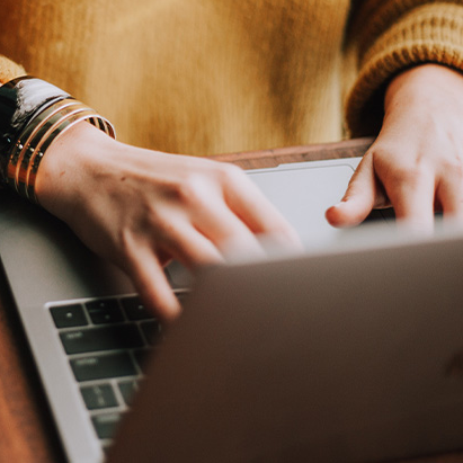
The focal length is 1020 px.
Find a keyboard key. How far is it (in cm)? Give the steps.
Location: (101, 339)
Opposite edges: (63, 343), (140, 336)
Apparent span = √((140 - 63)² + (343 - 336)²) = 77 px
Actual span ≈ 3.7 cm
Depth = focal length · actual span / apparent span = 1020 · 3.7 / 77 = 49.0 cm
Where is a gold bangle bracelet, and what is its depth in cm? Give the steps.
Location: (44, 139)
Opposite edges: (6, 185), (83, 104)
Apparent span = √((83 - 6)² + (185 - 104)²) = 112 px
Actual span ≈ 6.4 cm
Depth = focal length · actual span / apparent span = 1020 · 6.4 / 112 = 58.3 cm
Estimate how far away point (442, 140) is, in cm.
63.0
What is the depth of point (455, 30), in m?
0.759
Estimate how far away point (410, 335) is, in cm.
41.2
